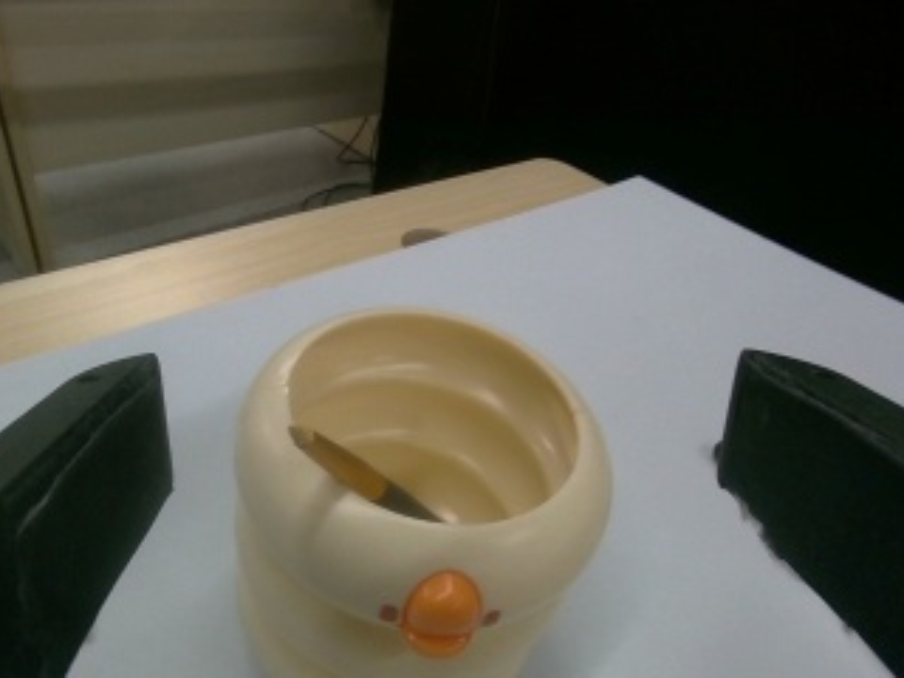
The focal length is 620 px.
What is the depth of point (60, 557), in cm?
6.6
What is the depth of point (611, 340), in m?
0.366
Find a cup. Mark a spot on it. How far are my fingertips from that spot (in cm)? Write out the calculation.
Where the fingertips would meet: pixel (438, 379), depth ≈ 11.4 cm
Cup: pixel (382, 594), depth ≈ 13.0 cm
Forward = object depth - fingertip depth = 13.0 - 11.4 = 1.6 cm
Right of the fingertips ≈ -1.0 cm
Down from the fingertips ≈ 4.7 cm
Straight-line distance = √(forward² + right² + down²) = √(1.6² + (-1.0)² + 4.7²) = 5.1 cm
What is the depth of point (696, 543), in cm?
26.0
